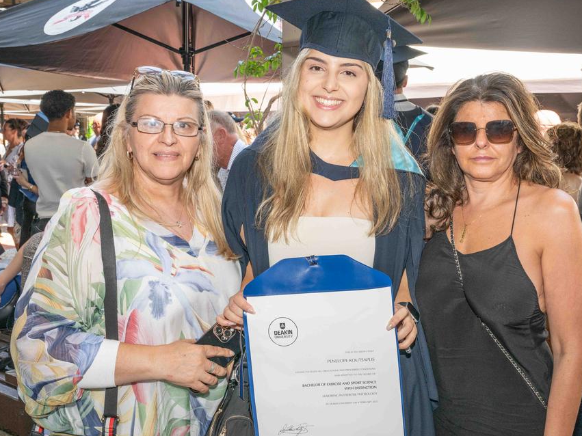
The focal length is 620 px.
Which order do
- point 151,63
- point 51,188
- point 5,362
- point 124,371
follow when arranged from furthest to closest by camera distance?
point 151,63 > point 51,188 > point 5,362 > point 124,371

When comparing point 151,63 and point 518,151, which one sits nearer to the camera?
point 518,151

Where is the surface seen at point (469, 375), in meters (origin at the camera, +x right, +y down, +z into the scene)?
(0.55, 0.49, 1.90)

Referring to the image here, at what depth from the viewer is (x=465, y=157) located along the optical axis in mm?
2000

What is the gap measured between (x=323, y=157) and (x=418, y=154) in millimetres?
1395

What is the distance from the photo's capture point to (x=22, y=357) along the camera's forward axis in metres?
1.81

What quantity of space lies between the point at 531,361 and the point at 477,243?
391 millimetres

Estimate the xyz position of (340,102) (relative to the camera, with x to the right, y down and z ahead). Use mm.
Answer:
(161, -378, 2028)

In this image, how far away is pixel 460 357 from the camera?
191 cm

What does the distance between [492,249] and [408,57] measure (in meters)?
2.18

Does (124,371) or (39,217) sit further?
(39,217)

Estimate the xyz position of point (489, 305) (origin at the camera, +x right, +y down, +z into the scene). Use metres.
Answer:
(0.60, 0.26, 1.85)

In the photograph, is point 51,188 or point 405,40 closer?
point 405,40

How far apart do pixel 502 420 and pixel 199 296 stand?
39.2 inches

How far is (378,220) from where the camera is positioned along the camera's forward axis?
1.95 meters

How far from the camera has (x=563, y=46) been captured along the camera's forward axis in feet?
20.7

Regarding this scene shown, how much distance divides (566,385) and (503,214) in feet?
1.80

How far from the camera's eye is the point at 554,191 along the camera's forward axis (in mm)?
1919

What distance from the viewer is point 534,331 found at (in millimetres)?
1876

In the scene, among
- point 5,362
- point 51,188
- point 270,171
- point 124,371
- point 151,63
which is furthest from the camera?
point 151,63

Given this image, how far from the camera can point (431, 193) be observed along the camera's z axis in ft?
7.06

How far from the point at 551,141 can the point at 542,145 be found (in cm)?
12

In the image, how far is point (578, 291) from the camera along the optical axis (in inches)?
71.7
